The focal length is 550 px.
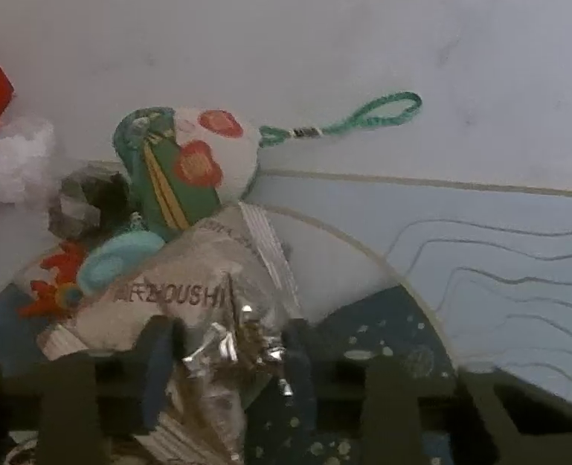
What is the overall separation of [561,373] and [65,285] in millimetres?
204

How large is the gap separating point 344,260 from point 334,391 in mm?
138

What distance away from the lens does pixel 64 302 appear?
223mm

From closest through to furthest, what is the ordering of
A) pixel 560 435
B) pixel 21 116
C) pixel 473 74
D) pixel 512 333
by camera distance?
pixel 560 435 < pixel 512 333 < pixel 473 74 < pixel 21 116

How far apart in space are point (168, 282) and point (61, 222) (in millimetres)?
128

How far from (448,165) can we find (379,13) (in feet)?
0.44

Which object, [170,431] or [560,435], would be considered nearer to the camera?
[560,435]

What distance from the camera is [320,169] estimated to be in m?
0.26

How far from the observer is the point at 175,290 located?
0.15 meters

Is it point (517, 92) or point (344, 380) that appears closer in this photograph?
point (344, 380)

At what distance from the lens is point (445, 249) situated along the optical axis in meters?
0.22

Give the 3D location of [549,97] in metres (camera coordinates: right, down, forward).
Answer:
(0.138, -0.068, 0.259)

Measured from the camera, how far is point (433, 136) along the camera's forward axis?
10.26 inches

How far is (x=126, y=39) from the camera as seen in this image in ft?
1.23

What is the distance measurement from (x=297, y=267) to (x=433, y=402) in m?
0.15

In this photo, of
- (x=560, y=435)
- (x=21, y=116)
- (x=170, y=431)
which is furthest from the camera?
(x=21, y=116)

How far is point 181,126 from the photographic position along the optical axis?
0.24m

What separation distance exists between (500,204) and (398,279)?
5.8cm

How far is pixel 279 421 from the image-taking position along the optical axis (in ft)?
0.64

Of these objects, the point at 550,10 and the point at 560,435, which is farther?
the point at 550,10

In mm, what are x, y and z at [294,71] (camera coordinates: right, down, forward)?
(6, -92, 310)

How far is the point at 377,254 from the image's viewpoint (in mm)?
229

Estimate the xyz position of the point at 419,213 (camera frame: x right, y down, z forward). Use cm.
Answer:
(5.8, -0.8, 23.6)
